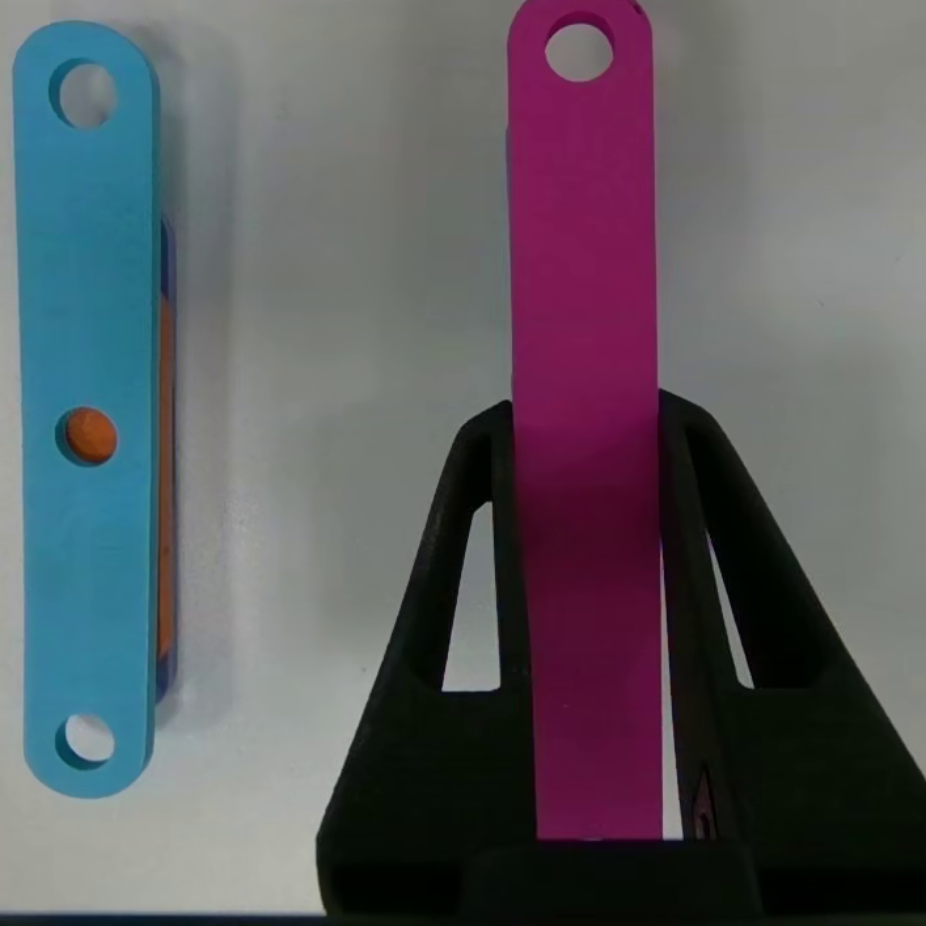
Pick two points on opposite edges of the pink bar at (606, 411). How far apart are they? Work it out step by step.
Real size ~ 2.1 cm
Opposite edges: (512, 414), (658, 410)
Size in pixels = sqrt((658 - 512)**2 + (414 - 410)**2) = 146 px
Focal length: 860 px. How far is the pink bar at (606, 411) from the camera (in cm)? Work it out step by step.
Depth = focal length * real size / size in pixels = 860 * 2.1 / 146 = 12.4 cm
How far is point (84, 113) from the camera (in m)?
0.128
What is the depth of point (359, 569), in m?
0.149
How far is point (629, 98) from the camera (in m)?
0.118
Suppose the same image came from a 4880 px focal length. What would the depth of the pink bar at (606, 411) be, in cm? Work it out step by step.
Depth = focal length * real size / size in pixels = 4880 * 2.1 / 146 = 70.2 cm
